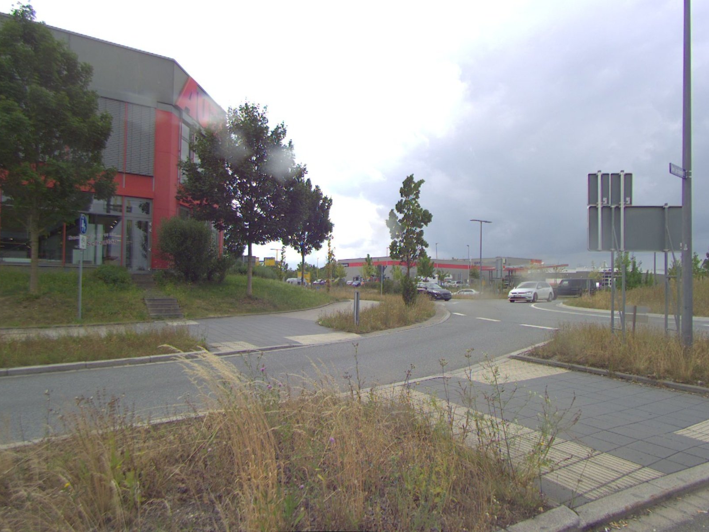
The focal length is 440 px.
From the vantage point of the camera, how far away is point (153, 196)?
71.7 ft

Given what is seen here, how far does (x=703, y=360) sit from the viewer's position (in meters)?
6.47

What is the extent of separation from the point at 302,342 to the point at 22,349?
537cm

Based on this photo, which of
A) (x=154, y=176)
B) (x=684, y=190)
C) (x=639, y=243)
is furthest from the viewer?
(x=154, y=176)

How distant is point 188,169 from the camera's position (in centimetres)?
1715

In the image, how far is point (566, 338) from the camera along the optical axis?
8663mm

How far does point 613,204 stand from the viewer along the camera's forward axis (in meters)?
9.16

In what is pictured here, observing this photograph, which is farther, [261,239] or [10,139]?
[261,239]

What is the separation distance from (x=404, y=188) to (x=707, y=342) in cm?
1439

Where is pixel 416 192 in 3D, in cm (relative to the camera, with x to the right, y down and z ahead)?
(289, -338, 2096)

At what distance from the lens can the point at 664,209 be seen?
360 inches

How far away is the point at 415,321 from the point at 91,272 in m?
14.3

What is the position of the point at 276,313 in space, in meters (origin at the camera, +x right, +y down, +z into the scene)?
(-2.86, 1.67, 15.79)

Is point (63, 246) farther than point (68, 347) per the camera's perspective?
Yes

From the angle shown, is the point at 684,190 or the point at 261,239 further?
the point at 261,239

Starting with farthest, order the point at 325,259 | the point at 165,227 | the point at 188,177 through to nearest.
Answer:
the point at 325,259 > the point at 165,227 > the point at 188,177

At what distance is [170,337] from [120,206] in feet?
48.5

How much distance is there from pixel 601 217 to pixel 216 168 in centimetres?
1270

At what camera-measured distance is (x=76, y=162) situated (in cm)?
1519

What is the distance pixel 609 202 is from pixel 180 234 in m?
16.8

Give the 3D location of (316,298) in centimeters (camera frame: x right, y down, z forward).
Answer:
(-202, 165, 2290)

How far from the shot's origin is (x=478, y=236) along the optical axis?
40497 mm

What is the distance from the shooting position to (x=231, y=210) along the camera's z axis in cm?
1677
